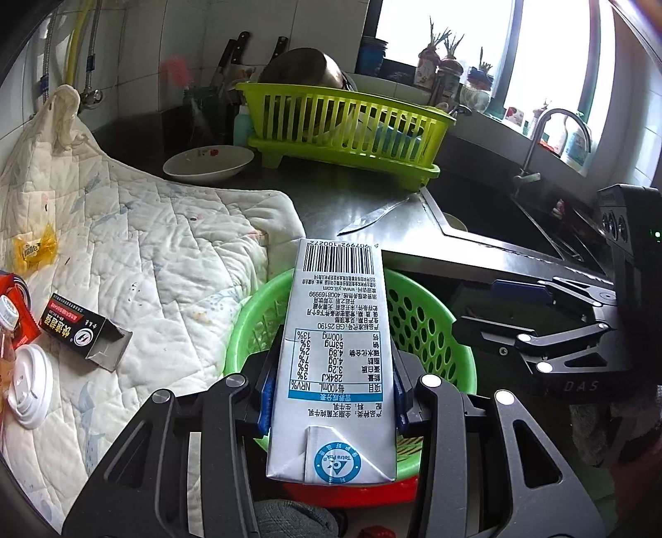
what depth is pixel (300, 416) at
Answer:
approx. 7 cm
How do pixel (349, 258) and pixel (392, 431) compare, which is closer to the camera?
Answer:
pixel (392, 431)
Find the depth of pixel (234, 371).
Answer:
approx. 20 cm
